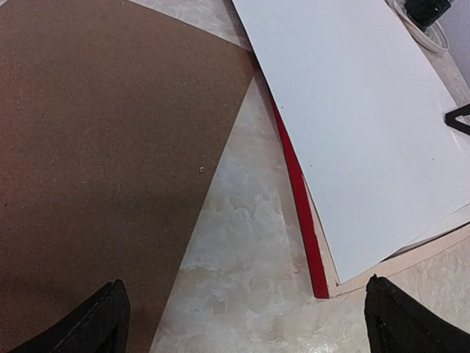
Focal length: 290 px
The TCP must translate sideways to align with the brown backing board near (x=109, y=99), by 11.0 cm to the left.
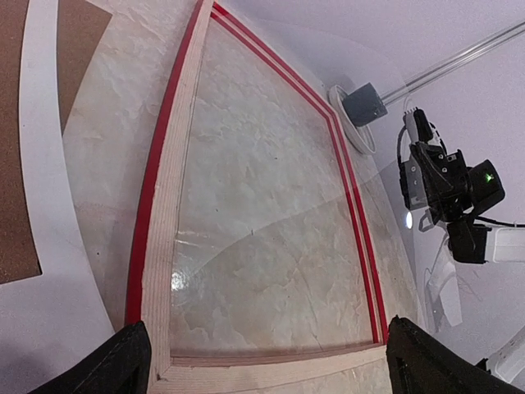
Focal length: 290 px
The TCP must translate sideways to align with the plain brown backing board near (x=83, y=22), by 14.1 cm to the left.
